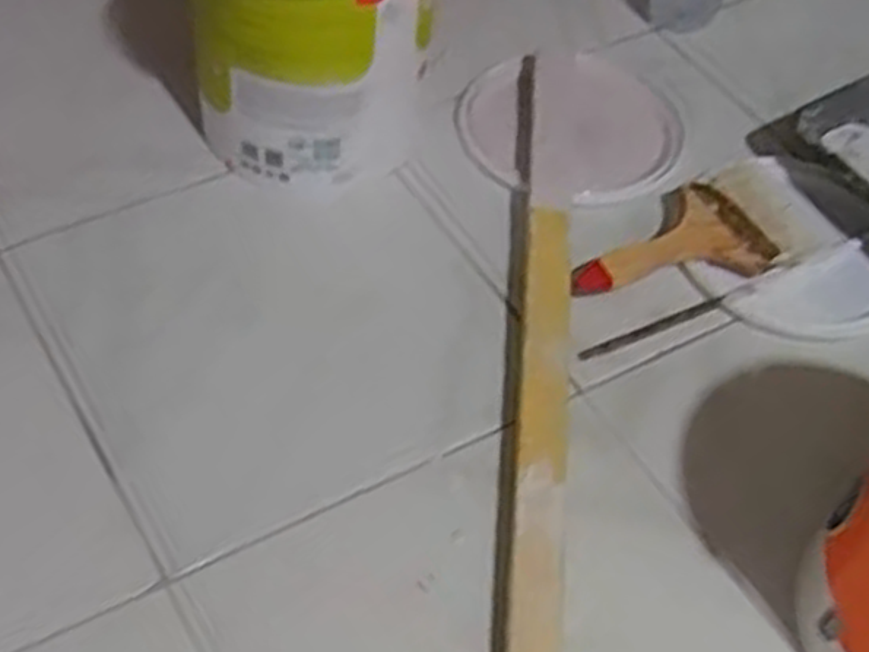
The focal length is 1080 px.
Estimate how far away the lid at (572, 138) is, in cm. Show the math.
Edges: (456, 128), (682, 128)
Actual span across the line of sight ≈ 18.5 cm
Apparent span = 682 - 456 = 226 px
Depth = focal length * actual span / apparent span = 1080 * 18.5 / 226 = 88.4 cm
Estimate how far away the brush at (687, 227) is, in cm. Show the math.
Edges: (570, 286), (780, 217)
Actual span across the line of sight ≈ 16.2 cm
Apparent span = sqrt((780 - 570)^2 + (286 - 217)^2) = 221 px
Depth = focal length * actual span / apparent span = 1080 * 16.2 / 221 = 79.2 cm
